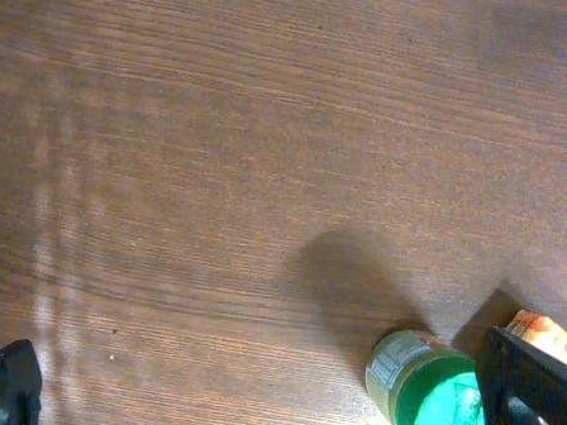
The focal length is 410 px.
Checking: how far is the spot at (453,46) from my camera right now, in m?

0.321

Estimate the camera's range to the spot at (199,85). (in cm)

29.6

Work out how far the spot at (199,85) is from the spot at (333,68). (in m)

0.100

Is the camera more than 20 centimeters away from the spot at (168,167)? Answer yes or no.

yes

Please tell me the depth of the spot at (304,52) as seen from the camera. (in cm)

30.6

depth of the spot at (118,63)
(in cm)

28.8

